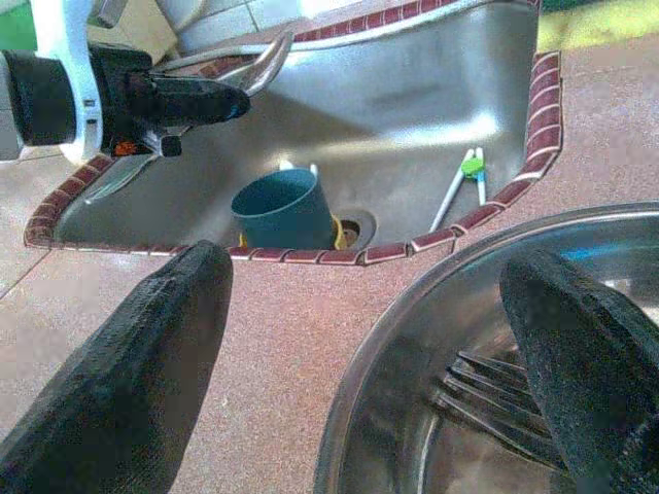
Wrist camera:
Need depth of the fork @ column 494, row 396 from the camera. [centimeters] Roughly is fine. 12 cm
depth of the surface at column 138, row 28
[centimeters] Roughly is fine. 52 cm
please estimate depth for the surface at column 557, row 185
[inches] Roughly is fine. 7 in
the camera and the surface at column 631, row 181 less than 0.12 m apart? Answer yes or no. no
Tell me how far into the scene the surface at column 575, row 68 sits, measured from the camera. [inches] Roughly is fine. 9 in
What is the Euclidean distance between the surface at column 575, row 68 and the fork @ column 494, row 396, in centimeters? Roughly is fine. 20 cm
